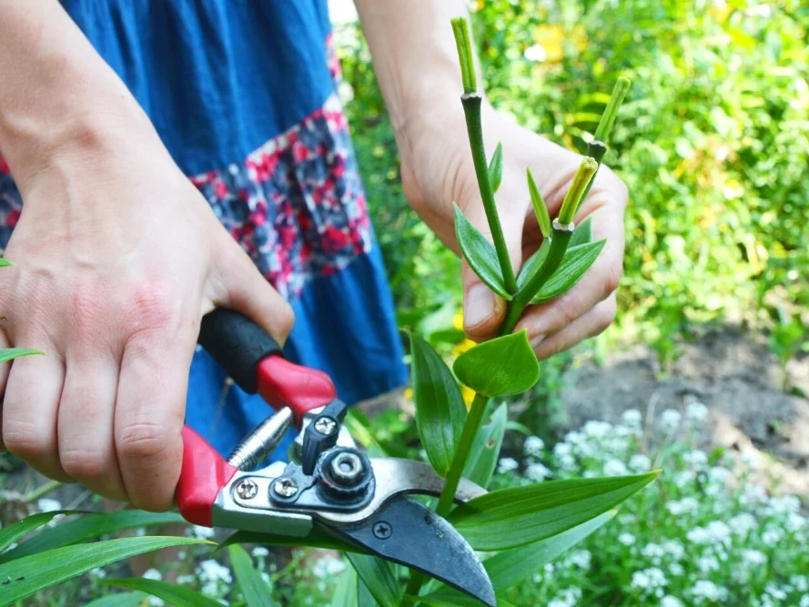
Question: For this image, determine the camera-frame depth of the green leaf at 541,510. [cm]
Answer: roughly 38.3 cm

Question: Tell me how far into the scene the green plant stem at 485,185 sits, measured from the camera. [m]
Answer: roughly 0.348 m

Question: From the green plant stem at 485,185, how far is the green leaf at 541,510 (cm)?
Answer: roughly 10.2 cm

